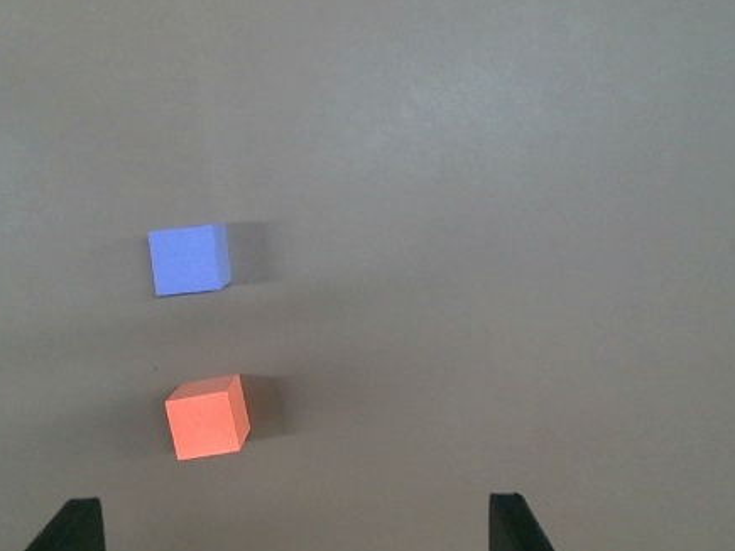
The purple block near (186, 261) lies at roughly 59.7 cm from the camera.
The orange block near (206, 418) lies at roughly 61.9 cm from the camera.
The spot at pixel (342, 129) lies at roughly 64.3 cm from the camera.
